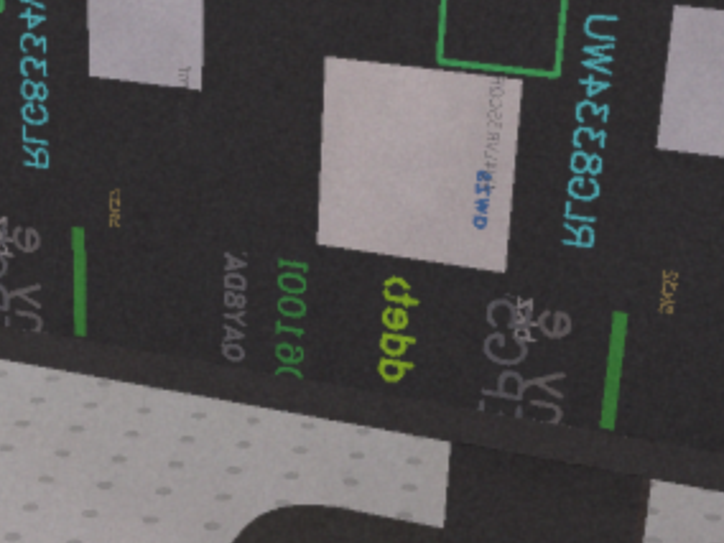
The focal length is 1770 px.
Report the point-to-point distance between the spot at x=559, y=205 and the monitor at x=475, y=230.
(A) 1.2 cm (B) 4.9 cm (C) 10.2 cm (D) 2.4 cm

D

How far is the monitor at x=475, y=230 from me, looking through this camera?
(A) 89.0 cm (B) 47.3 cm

B

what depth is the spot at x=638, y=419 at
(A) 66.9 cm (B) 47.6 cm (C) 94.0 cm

B

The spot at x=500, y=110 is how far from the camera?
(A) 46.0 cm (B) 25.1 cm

A

